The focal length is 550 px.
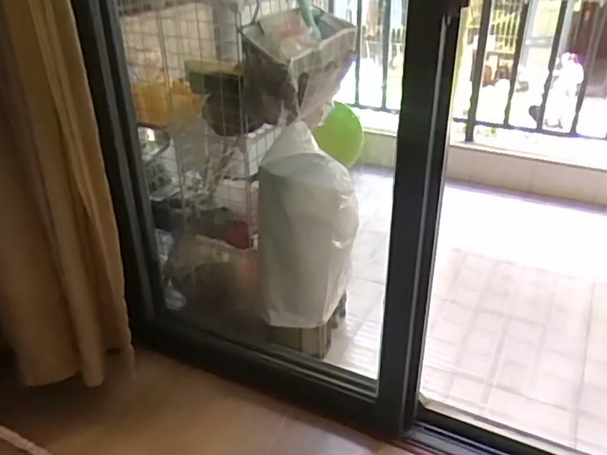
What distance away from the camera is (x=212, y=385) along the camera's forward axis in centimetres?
129.7

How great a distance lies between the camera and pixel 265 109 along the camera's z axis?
3.958 feet

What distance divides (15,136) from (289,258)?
2.161 feet

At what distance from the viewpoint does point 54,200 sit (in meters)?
1.087

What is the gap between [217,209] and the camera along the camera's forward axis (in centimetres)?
143.4

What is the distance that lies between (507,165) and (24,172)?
1728 mm

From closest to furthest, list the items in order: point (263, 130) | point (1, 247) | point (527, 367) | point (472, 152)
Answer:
1. point (1, 247)
2. point (263, 130)
3. point (527, 367)
4. point (472, 152)

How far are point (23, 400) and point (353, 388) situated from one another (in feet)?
2.447

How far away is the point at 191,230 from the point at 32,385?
53.2 centimetres

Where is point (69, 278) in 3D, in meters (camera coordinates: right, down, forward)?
(-0.495, 0.108, 1.170)

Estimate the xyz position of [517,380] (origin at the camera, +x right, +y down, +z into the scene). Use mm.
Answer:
(576, 413, 1489)

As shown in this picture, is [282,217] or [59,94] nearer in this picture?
[59,94]

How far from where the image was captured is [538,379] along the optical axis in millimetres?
1486

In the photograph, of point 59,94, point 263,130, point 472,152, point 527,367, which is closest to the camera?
point 59,94

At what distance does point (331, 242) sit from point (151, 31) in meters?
0.723

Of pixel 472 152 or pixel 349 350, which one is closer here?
pixel 349 350

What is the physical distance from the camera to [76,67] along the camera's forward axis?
0.989m

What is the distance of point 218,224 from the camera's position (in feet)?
4.824

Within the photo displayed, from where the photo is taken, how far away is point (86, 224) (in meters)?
1.124

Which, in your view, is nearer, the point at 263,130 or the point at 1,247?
the point at 1,247

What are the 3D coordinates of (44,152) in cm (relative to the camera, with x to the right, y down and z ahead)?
(-48.9, -14.2, 104.3)

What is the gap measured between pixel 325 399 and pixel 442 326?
1.720ft

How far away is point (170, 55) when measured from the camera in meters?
1.419
